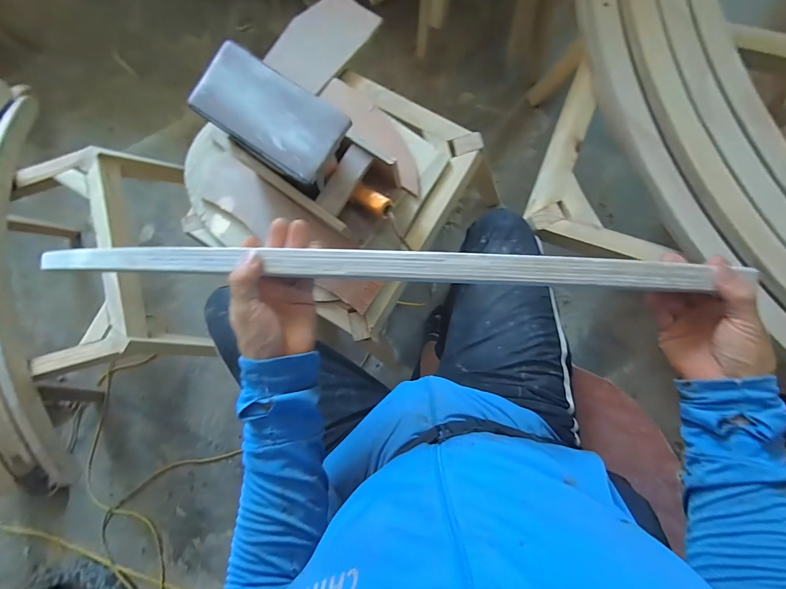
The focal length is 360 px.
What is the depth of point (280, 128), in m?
0.498
